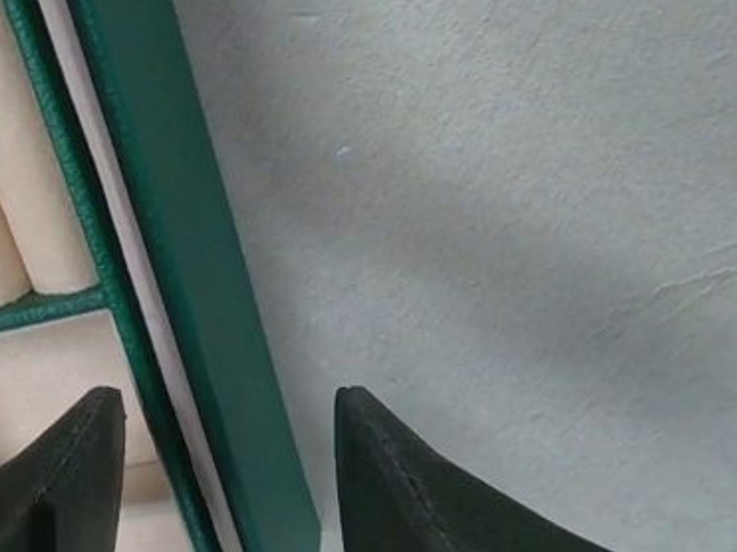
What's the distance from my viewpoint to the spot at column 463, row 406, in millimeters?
Maybe 206 millimeters.
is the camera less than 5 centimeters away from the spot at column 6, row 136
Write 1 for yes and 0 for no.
0
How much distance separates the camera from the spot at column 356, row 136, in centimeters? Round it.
The spot at column 356, row 136 sits about 18 centimeters away.
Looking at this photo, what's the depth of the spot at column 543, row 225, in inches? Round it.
It's about 8 inches away.
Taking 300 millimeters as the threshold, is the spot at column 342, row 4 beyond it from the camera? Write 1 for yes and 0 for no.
0
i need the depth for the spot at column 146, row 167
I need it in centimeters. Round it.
13 centimeters from the camera.
